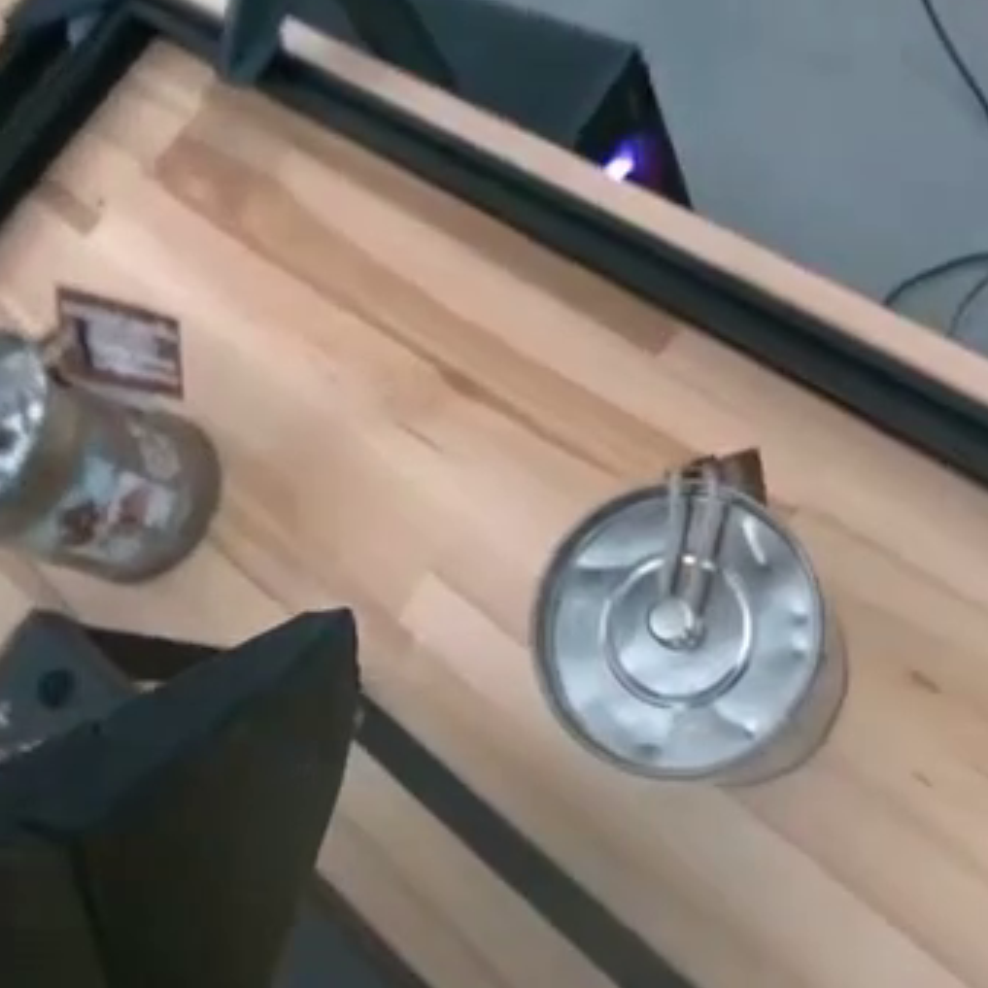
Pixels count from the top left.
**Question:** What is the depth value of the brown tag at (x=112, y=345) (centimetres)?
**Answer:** Roughly 35 centimetres.

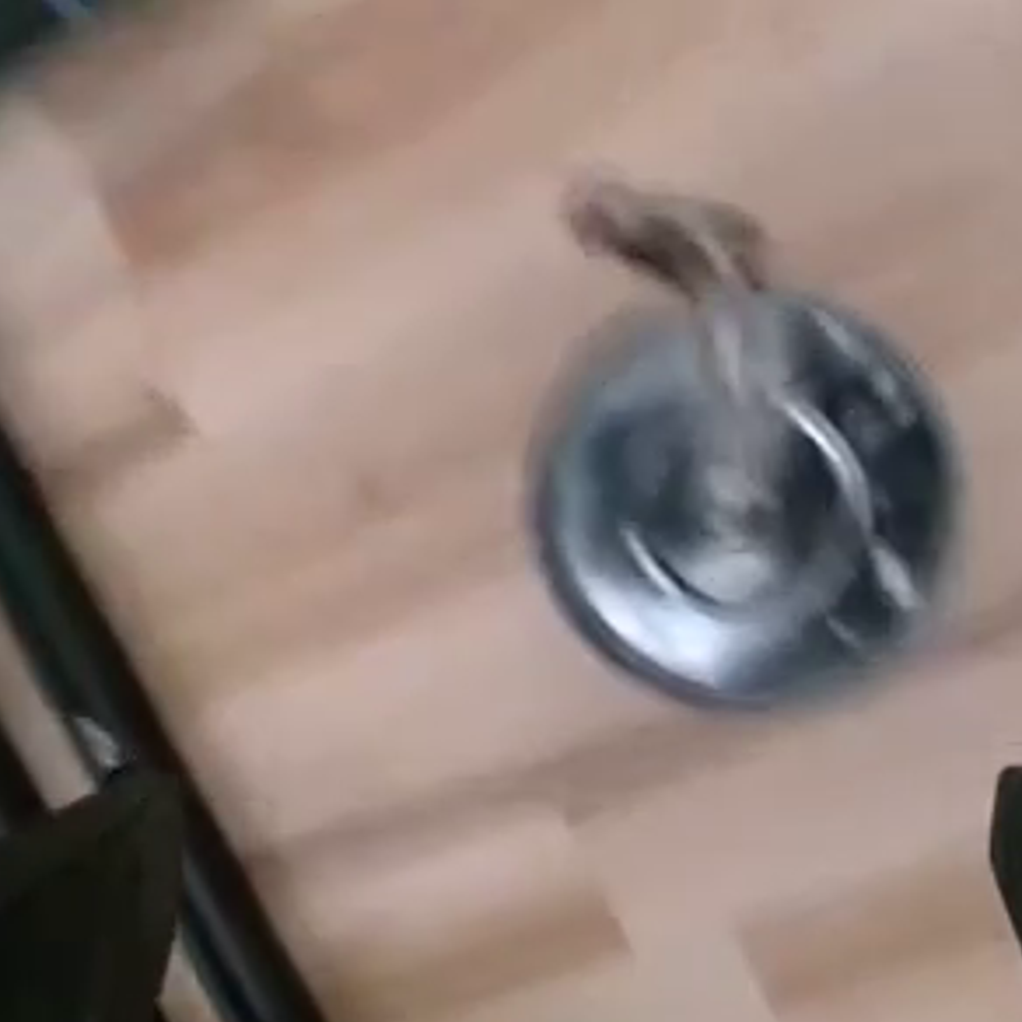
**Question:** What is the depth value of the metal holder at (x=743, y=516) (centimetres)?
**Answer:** Roughly 20 centimetres.

